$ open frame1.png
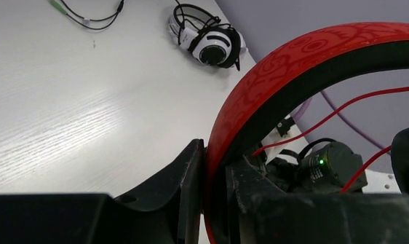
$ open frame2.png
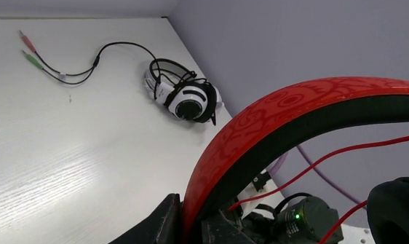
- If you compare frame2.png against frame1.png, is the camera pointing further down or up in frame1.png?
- down
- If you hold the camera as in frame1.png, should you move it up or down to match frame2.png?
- up
